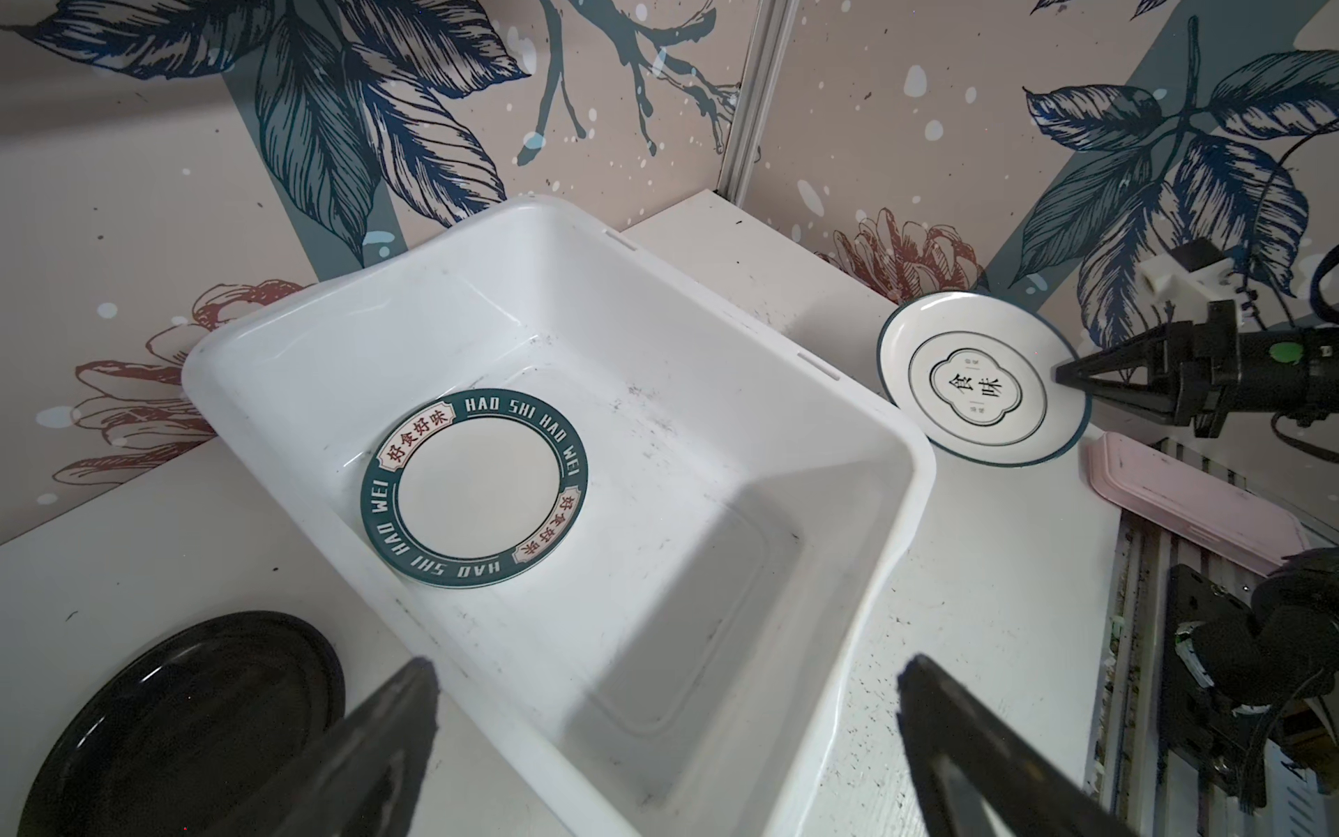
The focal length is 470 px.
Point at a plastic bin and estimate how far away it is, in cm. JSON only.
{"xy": [761, 542], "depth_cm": 43.7}
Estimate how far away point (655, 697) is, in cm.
34.9
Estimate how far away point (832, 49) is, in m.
0.653
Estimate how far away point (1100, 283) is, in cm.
58.5
